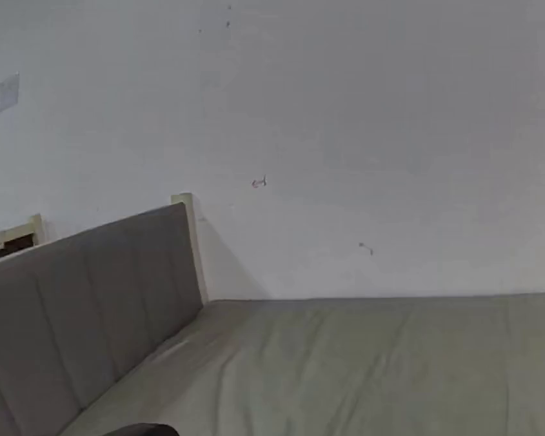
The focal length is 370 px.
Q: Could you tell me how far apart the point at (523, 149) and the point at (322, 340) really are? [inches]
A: Roughly 31.5 inches
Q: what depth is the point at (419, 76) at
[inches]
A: Roughly 38.0 inches
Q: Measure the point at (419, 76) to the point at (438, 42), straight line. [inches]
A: Roughly 4.8 inches
